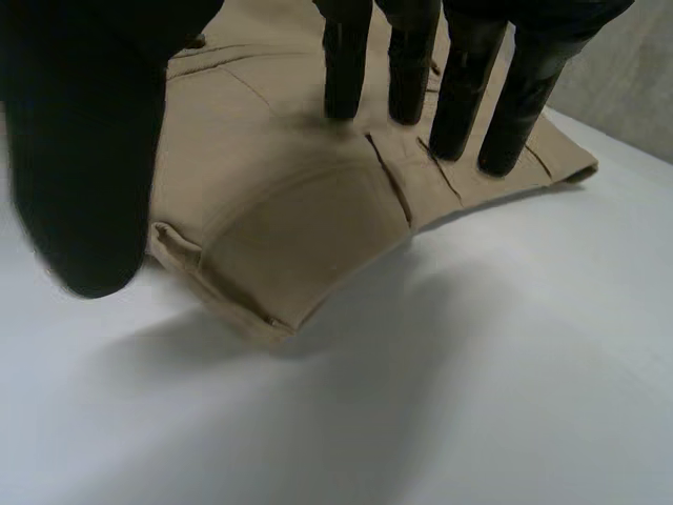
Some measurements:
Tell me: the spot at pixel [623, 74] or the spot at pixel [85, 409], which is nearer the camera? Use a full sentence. Looking at the spot at pixel [623, 74] and the spot at pixel [85, 409], the camera sits closer to the spot at pixel [85, 409].
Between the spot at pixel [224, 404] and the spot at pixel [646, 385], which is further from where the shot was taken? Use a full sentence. Of the spot at pixel [646, 385] and the spot at pixel [224, 404], the one with the larger depth is the spot at pixel [646, 385].
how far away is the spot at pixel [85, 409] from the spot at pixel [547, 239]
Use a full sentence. Measured point to point, the spot at pixel [547, 239] and the spot at pixel [85, 409] are 252 mm apart.
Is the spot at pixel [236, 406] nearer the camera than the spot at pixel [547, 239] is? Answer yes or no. yes
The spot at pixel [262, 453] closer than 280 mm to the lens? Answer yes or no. yes
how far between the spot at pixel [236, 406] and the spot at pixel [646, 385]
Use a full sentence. A string stretched from the spot at pixel [236, 406] to the spot at pixel [646, 385] would measure 177 mm.
